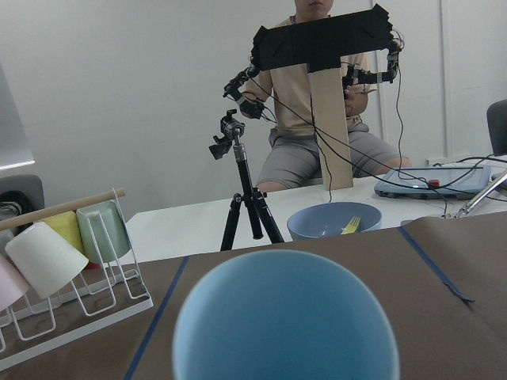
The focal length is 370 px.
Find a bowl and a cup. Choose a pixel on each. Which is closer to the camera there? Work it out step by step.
Bowl: at (321, 221), depth ≈ 85.4 cm
Cup: at (46, 259), depth ≈ 47.3 cm
Depths: 47.3 < 85.4
Closer: cup
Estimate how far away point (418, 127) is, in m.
2.524
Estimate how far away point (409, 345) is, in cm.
39.1
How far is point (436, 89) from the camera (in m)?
2.454
